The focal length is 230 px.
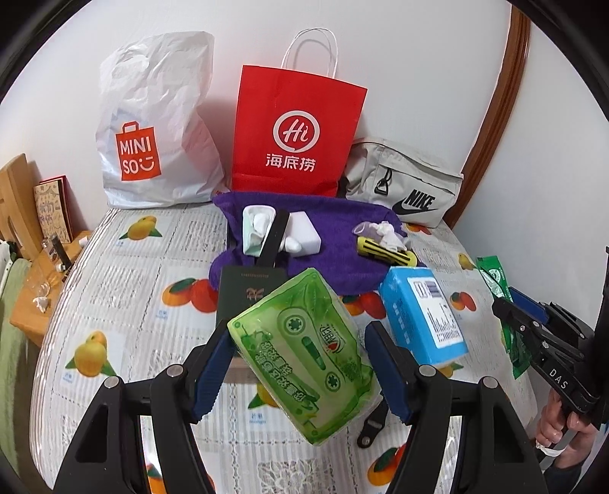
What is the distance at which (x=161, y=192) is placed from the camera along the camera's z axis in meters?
0.347

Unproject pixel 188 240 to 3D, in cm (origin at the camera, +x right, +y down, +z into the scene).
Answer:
(-18.4, -3.8, 35.3)

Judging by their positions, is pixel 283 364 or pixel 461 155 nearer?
pixel 283 364

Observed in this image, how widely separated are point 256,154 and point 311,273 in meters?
0.372

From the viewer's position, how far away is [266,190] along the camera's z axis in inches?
18.38

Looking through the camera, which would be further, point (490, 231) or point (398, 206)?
point (490, 231)

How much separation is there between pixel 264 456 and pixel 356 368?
171 millimetres

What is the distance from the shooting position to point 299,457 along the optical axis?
181 mm

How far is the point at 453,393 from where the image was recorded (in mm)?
63

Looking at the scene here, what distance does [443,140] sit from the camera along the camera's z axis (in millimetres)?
538

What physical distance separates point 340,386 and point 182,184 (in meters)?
0.398

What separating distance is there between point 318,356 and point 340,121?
16.35 inches

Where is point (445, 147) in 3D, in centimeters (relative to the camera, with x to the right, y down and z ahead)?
(44.7, -36.1, 55.4)

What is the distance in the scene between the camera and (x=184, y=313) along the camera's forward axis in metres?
0.267

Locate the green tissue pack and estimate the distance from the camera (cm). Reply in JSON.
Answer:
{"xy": [305, 357], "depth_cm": 10.3}

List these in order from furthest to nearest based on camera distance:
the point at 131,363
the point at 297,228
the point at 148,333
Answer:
the point at 297,228 → the point at 148,333 → the point at 131,363

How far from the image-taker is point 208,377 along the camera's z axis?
7.7cm

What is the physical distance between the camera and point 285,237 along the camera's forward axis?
1.098 ft

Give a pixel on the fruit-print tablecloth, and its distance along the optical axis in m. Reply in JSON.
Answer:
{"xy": [125, 304], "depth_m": 0.248}

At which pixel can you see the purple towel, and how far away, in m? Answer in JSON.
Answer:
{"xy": [327, 262], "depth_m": 0.380}
